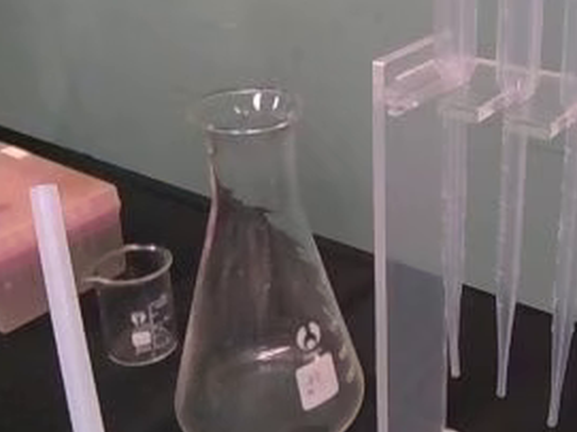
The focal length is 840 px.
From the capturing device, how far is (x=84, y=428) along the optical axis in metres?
0.195

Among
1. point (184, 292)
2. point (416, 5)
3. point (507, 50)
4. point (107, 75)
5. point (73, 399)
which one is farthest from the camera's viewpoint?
point (107, 75)

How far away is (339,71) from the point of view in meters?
0.838

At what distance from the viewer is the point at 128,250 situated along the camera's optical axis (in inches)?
17.93

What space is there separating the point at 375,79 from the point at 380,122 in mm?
14

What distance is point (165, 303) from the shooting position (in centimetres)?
44.1

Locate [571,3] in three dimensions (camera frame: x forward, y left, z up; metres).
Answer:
(0.215, -0.076, 0.058)

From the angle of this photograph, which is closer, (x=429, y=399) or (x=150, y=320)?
(x=429, y=399)

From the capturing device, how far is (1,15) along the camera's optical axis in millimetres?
1209

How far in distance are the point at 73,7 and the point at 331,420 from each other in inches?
33.46

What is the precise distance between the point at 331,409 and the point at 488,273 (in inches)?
18.44

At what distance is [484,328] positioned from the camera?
44.0 cm

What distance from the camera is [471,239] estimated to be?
2.630 ft

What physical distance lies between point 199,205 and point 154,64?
0.484 meters

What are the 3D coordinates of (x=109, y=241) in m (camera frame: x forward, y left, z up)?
(0.509, 0.100, -0.014)

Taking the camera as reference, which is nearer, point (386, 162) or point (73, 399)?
point (73, 399)

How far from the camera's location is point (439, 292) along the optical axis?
0.323 metres

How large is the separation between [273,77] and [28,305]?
480 millimetres

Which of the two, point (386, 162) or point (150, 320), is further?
point (150, 320)

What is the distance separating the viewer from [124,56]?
3.491 ft

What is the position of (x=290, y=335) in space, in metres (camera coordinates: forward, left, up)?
(0.355, -0.002, -0.049)

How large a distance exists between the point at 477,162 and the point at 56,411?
45.3cm

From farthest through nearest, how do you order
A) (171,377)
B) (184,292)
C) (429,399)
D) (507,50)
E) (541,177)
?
(541,177), (184,292), (171,377), (429,399), (507,50)
